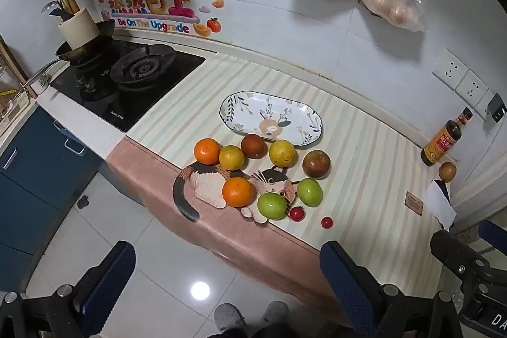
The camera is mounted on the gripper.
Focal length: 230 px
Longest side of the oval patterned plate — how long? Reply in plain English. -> 11 inches, roughly.
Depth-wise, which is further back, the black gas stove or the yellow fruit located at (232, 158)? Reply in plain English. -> It would be the black gas stove.
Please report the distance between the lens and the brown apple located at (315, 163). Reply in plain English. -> It's about 19 inches away.
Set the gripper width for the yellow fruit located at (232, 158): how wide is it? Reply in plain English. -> Just about 2 inches.
